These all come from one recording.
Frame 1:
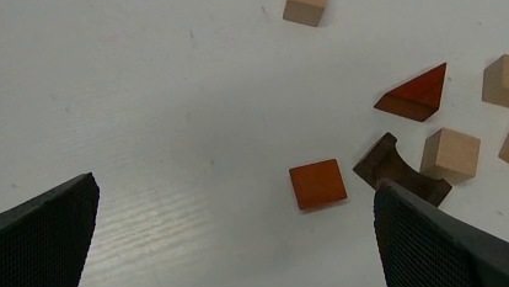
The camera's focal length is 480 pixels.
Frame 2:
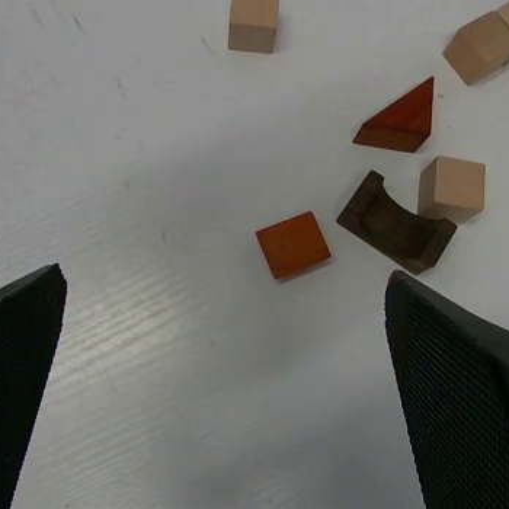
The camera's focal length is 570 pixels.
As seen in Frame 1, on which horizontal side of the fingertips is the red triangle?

Right.

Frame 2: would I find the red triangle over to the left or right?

Right.

